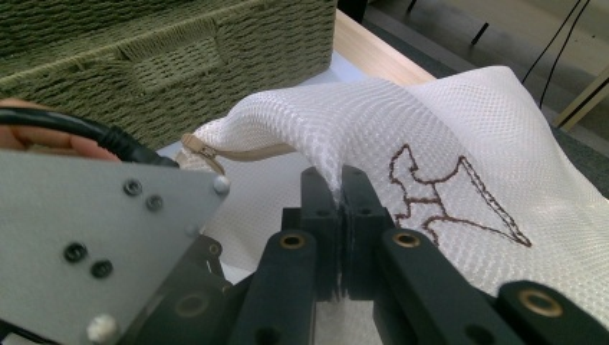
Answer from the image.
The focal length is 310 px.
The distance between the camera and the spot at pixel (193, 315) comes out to 5.5 centimeters.
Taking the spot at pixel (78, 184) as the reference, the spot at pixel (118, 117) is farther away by 20.7 centimeters.
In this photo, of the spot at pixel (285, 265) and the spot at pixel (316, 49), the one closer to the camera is the spot at pixel (285, 265).
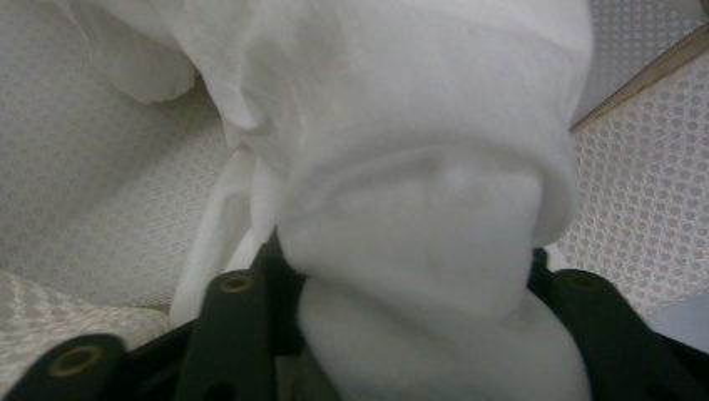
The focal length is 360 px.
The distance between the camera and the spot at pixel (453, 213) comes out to 6.0 centimeters.
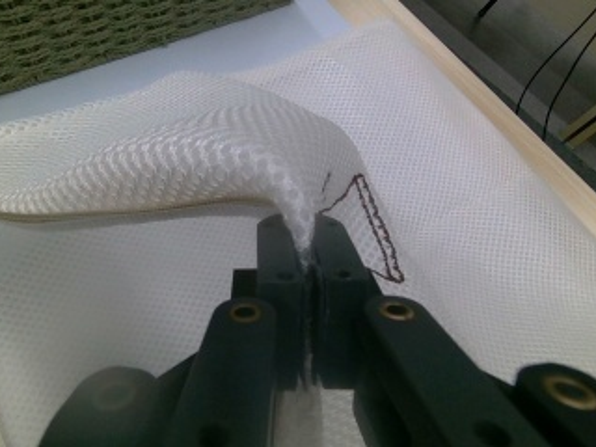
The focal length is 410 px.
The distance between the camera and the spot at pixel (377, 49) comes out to 35.5 centimeters.
